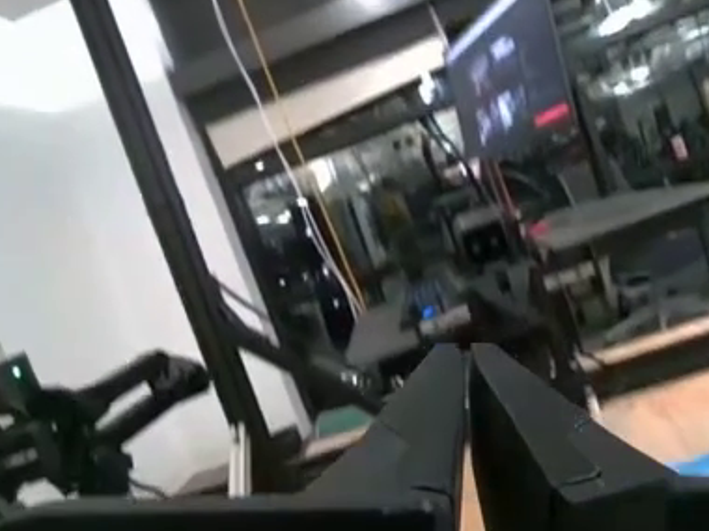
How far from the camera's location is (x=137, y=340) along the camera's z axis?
327.2 cm

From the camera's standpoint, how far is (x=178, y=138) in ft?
11.586

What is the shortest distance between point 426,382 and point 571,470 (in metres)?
0.028

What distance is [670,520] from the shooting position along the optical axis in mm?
37

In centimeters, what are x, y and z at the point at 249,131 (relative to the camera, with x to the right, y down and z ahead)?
(-63.4, -81.9, 374.4)

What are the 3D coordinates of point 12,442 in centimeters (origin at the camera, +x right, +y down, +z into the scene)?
(-39.5, 20.6, 73.0)

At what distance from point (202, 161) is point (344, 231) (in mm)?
949

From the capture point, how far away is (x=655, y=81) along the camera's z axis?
11.316 ft

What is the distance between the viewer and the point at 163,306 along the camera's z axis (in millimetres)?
3413

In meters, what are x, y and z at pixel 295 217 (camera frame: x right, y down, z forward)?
(-0.363, -0.307, 3.865)

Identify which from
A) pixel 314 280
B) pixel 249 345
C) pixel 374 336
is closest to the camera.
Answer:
pixel 249 345

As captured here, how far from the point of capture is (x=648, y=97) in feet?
11.370

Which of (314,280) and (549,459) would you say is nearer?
(549,459)

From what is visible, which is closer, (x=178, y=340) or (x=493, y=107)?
(x=493, y=107)

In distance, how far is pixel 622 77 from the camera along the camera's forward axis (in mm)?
3491

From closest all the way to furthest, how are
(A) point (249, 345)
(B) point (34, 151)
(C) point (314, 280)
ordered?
(A) point (249, 345)
(B) point (34, 151)
(C) point (314, 280)

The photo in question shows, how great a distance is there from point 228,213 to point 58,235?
0.940 m

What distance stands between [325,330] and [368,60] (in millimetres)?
1707

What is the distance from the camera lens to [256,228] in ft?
12.730

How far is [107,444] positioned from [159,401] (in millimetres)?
135

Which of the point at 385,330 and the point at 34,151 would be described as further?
the point at 34,151

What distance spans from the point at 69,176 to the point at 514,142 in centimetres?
266.2

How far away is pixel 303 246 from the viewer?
3.887 m
